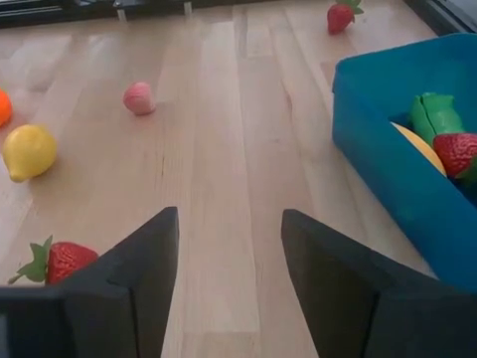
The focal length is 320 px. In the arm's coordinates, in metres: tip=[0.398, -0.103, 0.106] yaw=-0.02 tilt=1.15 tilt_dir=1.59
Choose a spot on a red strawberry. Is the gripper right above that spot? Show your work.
Red strawberry: pixel (459, 147)
Where the gripper would land: (234, 347)
Gap right in the picture ≈ 0.158 m
Gap up in the picture ≈ 0.101 m
Picture right, in the arm's axes = (cos(yaw), sin(yaw)) = (cos(-0.02), sin(-0.02)) = (1.000, -0.020)
Picture up, in the arm's axes = (-sin(yaw), cos(yaw)) = (0.020, 1.000)
Move = gap right · picture right + gap up · picture up = 0.158 · (1.000, -0.020) + 0.101 · (0.020, 1.000) = (0.160, 0.098) m
New position = tip + move = (0.398, -0.103) + (0.160, 0.098) = (0.558, -0.005) m
Length of the move = √(0.160² + 0.098²) = 0.188 m
Lined up (within 0.02 m)? 0.188 ≥ 0.02, so no
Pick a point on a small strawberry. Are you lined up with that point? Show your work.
Small strawberry: pixel (344, 16)
Where the gripper would land: (234, 347)
Gap right in the picture ≈ 0.165 m
Gap up in the picture ≈ 0.365 m
Picture right, in the arm's axes = (cos(yaw), sin(yaw)) = (cos(-0.02), sin(-0.02)) = (1.000, -0.020)
Picture up, in the arm's axes = (-sin(yaw), cos(yaw)) = (0.020, 1.000)
Move = gap right · picture right + gap up · picture up = 0.165 · (1.000, -0.020) + 0.365 · (0.020, 1.000) = (0.172, 0.362) m
New position = tip + move = (0.398, -0.103) + (0.172, 0.362) = (0.570, 0.259) m
Length of the move = √(0.172² + 0.362²) = 0.401 m
Lined up (within 0.02 m)? 0.401 ≥ 0.02, so no
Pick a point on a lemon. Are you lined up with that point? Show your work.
Lemon: pixel (28, 152)
Where the gripper would land: (234, 347)
Gap right in the picture ≈ -0.167 m
Gap up in the picture ≈ 0.149 m
Picture right, in the arm's axes = (cos(yaw), sin(yaw)) = (cos(-0.02), sin(-0.02)) = (1.000, -0.020)
Picture up, in the arm's axes = (-sin(yaw), cos(yaw)) = (0.020, 1.000)
Move = gap right · picture right + gap up · picture up = -0.167 · (1.000, -0.020) + 0.149 · (0.020, 1.000) = (-0.164, 0.152) m
New position = tip + move = (0.398, -0.103) + (-0.164, 0.152) = (0.234, 0.049) m
Length of the move = √((-0.164)² + 0.152²) = 0.224 m
Lined up (within 0.02 m)? 0.224 ≥ 0.02, so no
